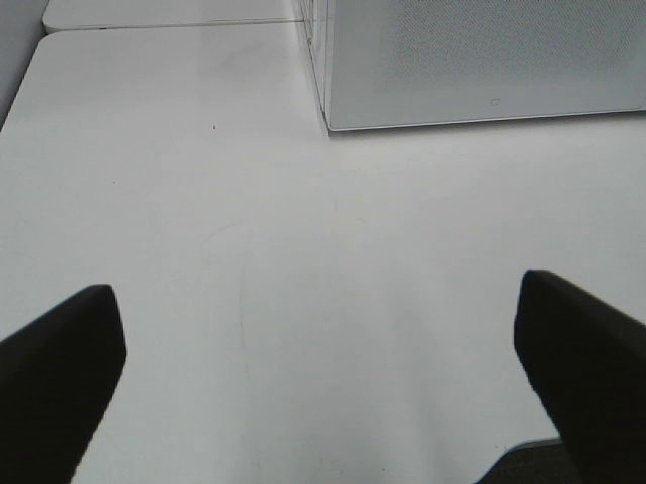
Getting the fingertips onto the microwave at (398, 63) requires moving 0.08 metres right, 0.04 metres up and 0.38 metres forward.
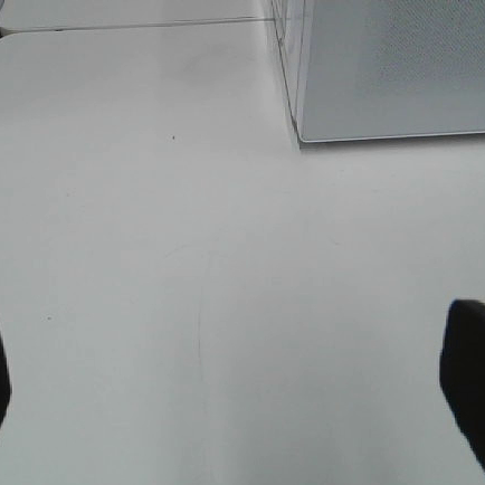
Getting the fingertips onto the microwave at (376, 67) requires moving 0.13 metres right, 0.05 metres up and 0.38 metres forward.
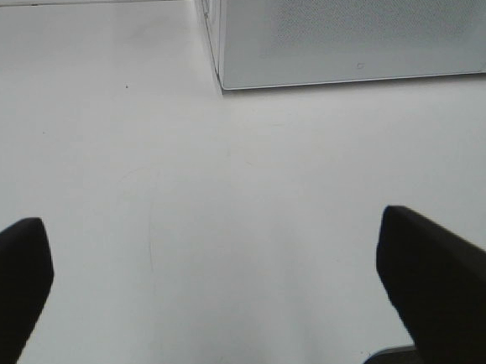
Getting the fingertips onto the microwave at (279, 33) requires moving 0.08 metres right, 0.04 metres up and 0.39 metres forward.
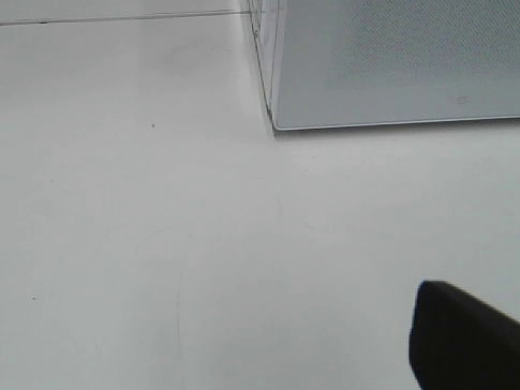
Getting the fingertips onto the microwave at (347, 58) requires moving 0.13 metres right, 0.05 metres up and 0.38 metres forward.
